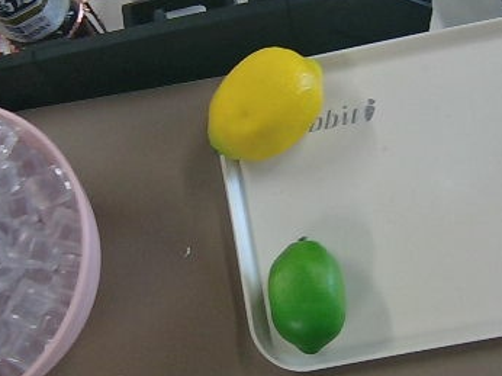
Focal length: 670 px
required jaw opening for the lemon located at column 266, row 105: 6.5 cm
